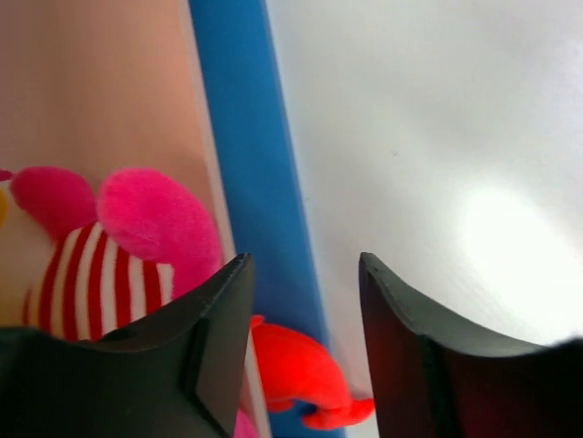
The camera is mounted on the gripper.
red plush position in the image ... 297,372
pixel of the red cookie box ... not in view
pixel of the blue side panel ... 242,164
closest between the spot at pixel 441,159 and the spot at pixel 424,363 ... the spot at pixel 424,363
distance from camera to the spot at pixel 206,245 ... 187 millimetres
